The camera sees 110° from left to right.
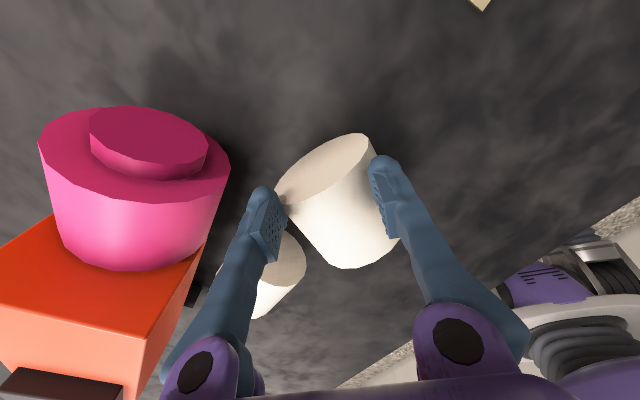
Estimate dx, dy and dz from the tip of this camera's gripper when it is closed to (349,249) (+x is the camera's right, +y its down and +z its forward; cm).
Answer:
(1.6, 3.6, 1.3)

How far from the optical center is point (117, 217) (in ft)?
0.371

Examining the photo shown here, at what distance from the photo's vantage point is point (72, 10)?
0.141m

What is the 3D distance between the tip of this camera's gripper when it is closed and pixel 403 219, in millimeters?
57

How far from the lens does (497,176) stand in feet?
0.662

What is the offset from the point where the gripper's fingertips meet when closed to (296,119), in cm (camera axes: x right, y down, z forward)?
(-2.1, -5.9, 4.1)

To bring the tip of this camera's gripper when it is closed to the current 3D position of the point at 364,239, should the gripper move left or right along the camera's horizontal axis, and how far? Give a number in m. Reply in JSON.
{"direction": "right", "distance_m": 0.025}

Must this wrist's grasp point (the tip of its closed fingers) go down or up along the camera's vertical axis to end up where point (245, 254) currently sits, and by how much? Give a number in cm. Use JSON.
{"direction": "down", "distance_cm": 2.7}

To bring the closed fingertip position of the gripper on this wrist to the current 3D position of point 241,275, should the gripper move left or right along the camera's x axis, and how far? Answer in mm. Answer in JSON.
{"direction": "left", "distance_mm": 34}

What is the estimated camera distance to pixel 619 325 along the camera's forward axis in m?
0.506

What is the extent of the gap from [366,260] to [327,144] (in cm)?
9.2

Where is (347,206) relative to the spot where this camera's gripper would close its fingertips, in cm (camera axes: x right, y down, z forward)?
(1.3, 0.8, -0.4)

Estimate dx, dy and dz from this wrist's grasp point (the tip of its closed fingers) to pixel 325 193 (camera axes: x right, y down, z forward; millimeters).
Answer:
(0, 0, -11)

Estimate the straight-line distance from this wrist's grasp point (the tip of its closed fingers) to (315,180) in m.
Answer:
0.011

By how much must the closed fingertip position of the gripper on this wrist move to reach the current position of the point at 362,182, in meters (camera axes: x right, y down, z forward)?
(0.022, -0.006, -0.005)

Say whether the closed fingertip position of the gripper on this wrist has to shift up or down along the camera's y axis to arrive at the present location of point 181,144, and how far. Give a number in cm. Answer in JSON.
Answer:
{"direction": "up", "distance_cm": 2.9}

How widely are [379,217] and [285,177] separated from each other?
0.077m

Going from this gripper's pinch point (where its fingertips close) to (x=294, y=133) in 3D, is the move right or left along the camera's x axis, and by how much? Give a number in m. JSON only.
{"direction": "left", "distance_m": 0.023}

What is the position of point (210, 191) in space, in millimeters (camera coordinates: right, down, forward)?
(-66, -5, 137)

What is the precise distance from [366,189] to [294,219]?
0.164 feet
